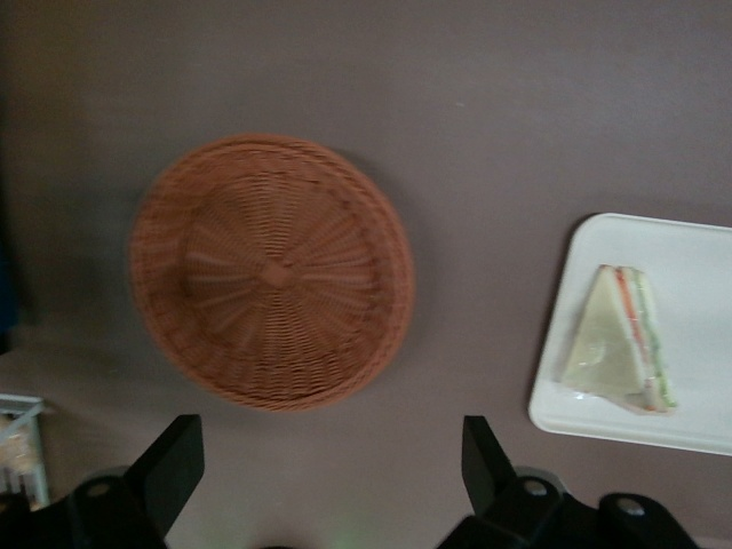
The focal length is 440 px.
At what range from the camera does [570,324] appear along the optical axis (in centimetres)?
49.4

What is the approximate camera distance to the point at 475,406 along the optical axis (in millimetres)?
538

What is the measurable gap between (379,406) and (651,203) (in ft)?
1.231

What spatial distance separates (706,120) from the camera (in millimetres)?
426

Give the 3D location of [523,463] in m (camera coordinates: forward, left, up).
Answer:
(0.557, -0.195, -0.231)

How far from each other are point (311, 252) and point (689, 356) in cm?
43.8

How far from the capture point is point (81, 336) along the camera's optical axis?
1.785ft

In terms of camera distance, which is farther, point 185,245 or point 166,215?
point 185,245

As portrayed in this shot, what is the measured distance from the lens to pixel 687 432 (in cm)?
52.6

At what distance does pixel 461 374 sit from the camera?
0.526 metres

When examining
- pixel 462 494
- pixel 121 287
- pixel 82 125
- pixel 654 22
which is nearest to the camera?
pixel 654 22

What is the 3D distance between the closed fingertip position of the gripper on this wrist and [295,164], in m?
0.315

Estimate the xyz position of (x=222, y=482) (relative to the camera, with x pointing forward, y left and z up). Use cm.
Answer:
(59.9, 19.9, -27.3)

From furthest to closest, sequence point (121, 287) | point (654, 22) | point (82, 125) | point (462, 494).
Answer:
point (462, 494), point (121, 287), point (82, 125), point (654, 22)

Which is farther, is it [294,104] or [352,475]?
[352,475]

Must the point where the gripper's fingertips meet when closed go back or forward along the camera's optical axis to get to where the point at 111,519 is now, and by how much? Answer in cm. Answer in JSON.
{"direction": "back", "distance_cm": 7.2}

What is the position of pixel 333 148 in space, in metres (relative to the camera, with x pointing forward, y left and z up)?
(0.456, 0.037, 0.136)

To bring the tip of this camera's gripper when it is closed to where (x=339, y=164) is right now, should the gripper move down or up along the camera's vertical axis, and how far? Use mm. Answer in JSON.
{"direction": "up", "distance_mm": 159}

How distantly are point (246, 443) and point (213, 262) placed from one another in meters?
0.248

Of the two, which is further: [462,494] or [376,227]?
[462,494]

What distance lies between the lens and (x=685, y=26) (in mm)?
404

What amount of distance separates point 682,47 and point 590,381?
0.350m

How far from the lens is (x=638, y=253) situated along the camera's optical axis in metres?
0.465

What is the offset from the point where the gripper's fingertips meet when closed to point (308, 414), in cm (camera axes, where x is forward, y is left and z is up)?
(39.4, 6.4, -11.6)

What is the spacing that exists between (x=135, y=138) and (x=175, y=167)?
91mm

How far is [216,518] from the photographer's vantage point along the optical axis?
61.9 centimetres

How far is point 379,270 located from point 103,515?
38.7 centimetres
